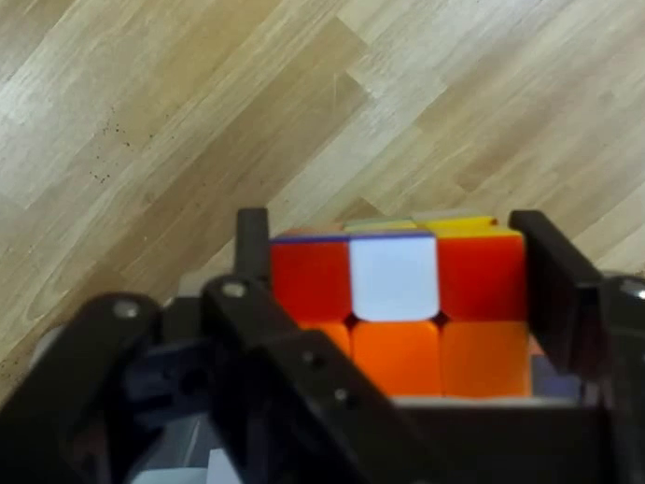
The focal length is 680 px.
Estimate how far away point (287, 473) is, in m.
0.088
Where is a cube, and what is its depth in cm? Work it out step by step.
Position in the image: (394, 258)
Opposite edges: (351, 279), (438, 275)
Apparent size = √((438 - 351)² + (279 - 275)²) = 87 px
Physical size ≈ 1.9 cm
Depth = focal length · physical size / apparent size = 680 · 1.9 / 87 = 14.9 cm
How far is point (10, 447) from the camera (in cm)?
8.5
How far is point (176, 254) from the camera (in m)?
0.417
